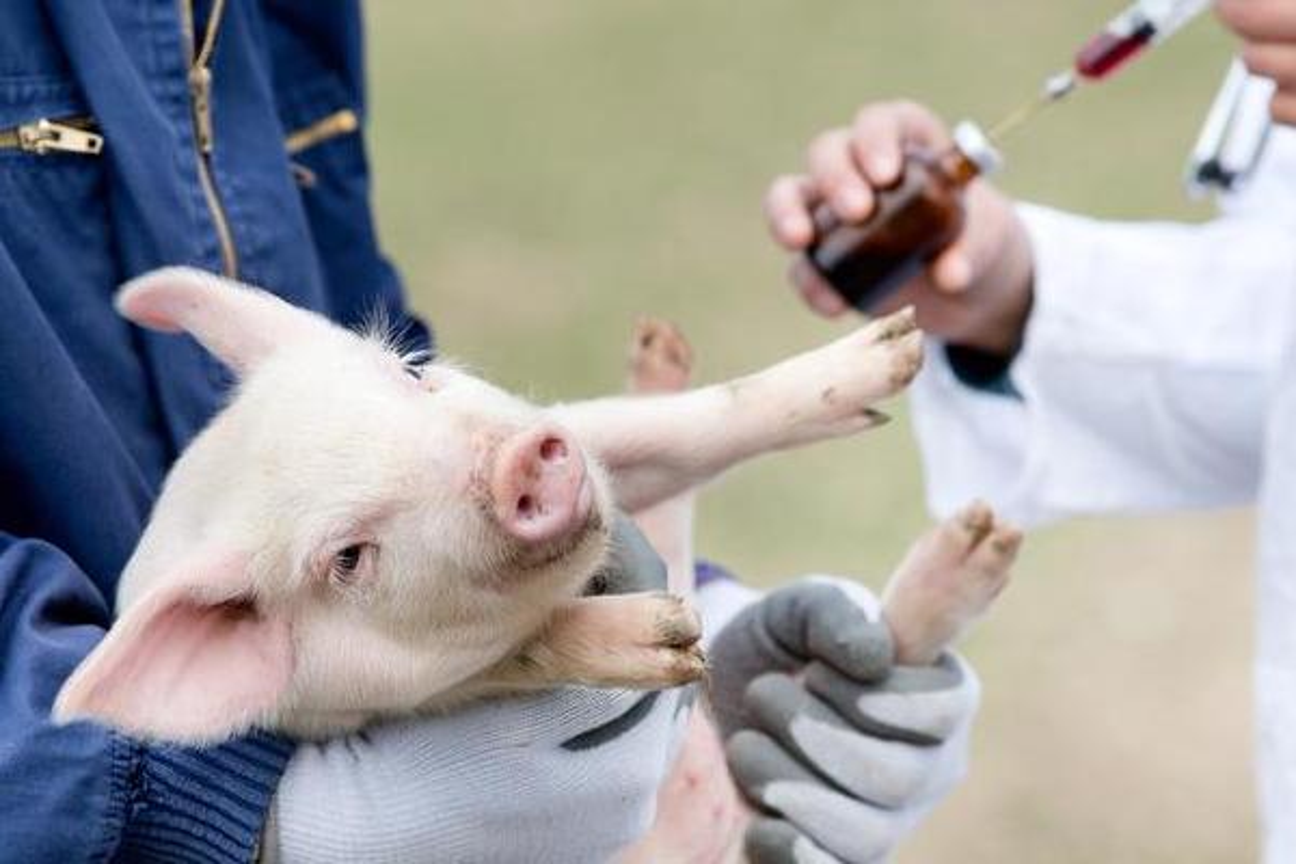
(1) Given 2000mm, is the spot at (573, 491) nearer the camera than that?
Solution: yes
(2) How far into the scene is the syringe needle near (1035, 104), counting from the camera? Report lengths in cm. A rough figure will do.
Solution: approx. 130cm
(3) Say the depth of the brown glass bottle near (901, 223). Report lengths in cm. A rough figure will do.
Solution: approx. 126cm
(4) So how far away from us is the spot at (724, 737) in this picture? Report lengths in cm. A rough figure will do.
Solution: approx. 115cm
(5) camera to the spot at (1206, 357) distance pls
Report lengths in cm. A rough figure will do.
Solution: approx. 136cm
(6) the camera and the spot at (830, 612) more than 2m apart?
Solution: no
